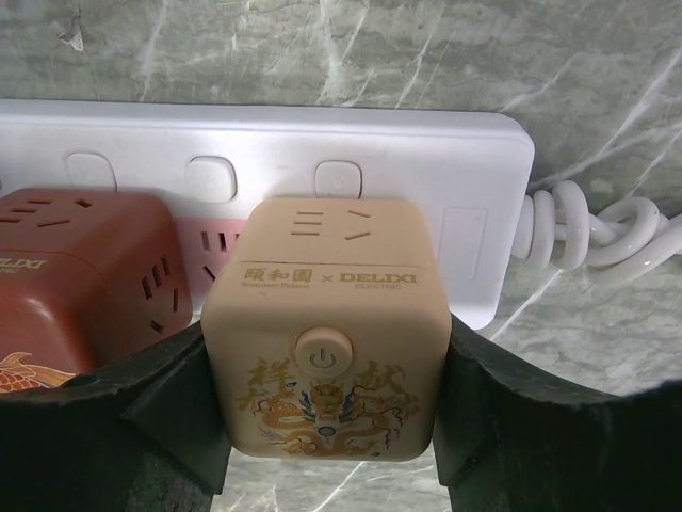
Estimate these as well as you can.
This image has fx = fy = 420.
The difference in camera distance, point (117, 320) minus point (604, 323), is -84 millimetres.
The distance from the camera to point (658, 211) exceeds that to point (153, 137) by 22 millimetres.
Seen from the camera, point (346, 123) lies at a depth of 132 millimetres.
